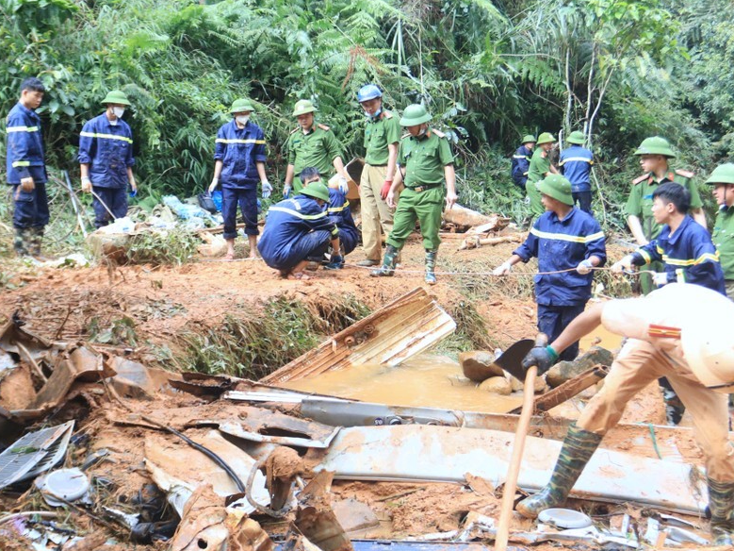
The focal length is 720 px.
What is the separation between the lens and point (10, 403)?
3.99 meters

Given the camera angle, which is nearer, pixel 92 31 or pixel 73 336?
pixel 73 336

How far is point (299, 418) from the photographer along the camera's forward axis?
4.48 meters

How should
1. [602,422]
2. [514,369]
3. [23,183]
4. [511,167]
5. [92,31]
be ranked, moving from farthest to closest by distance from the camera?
[511,167] > [92,31] > [23,183] > [514,369] > [602,422]

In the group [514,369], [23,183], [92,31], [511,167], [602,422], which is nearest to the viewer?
[602,422]

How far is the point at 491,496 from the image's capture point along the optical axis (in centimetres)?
379

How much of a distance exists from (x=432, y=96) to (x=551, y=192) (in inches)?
311

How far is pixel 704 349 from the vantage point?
308 cm

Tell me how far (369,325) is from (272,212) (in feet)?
5.66

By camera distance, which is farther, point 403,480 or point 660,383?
point 660,383

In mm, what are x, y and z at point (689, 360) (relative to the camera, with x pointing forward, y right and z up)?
(3131, 1431, -379)

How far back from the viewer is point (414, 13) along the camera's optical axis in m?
13.0

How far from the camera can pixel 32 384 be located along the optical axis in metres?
4.16

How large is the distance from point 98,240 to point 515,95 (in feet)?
29.1

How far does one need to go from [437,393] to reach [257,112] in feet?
23.8

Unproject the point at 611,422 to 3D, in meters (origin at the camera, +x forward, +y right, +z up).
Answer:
(3.65, 1.26, -0.75)

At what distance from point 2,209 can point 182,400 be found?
5995 millimetres

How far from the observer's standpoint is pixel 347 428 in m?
4.33

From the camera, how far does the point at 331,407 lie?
469cm

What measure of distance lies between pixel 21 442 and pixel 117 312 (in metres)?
2.02

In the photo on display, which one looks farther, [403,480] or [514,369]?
[514,369]

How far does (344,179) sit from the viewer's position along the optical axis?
8.40 m

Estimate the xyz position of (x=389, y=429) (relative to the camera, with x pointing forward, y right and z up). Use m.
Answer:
(4.27, 0.14, -0.91)
